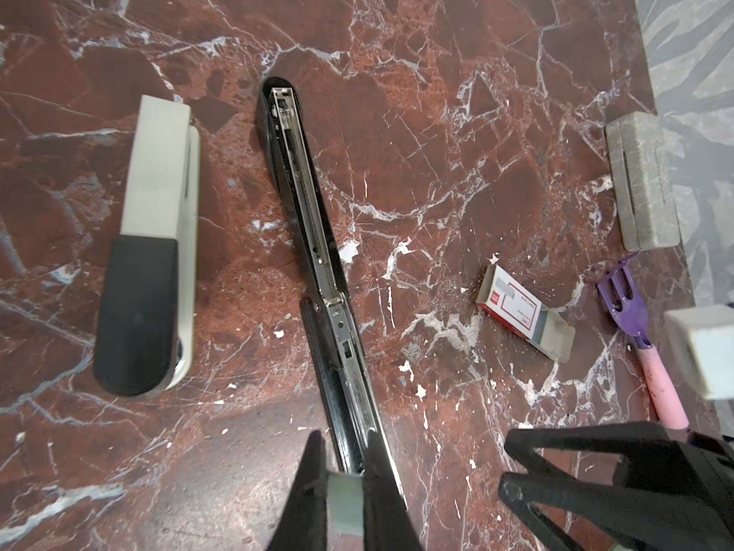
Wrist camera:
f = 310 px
Q: How much deeper does pixel (606, 334) sit in the image than pixel (135, 530) (millimetres)?
A: Compared with pixel (135, 530), pixel (606, 334) is farther from the lens by 225 mm.
Q: How far from the camera would you say pixel (508, 207) is (millimetres)?
A: Pixel (508, 207) sits 331 mm from the camera.
Q: Camera-to-pixel (336, 37) range (millimetres)?
A: Pixel (336, 37) sits 255 mm from the camera.
Q: Can you tell how far pixel (561, 43) is from the camera (millimetres)?
A: The distance from the camera to pixel (561, 43) is 406 mm.
Q: I want to know how far pixel (144, 283) is from the camera. Report lengths in millimetres.
A: Measured from the camera, pixel (144, 283) is 127 mm away.
Q: How far does the camera sit from pixel (414, 244) (millimetres)?
A: The distance between the lens and pixel (414, 244) is 272 mm.
